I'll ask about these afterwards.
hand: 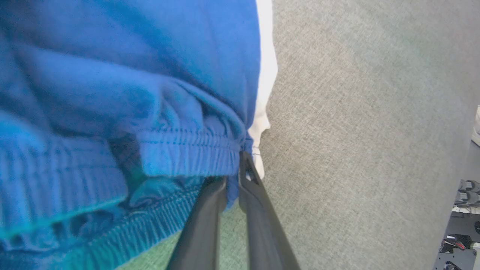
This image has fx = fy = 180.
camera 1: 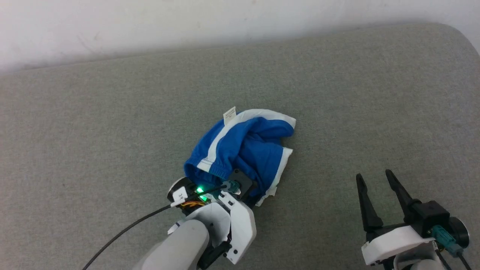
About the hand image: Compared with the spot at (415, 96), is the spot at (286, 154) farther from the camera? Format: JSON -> {"value": false}
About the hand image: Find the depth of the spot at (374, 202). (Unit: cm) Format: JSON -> {"value_cm": 11.6}
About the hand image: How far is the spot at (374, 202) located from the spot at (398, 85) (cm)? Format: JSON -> {"value_cm": 10.1}
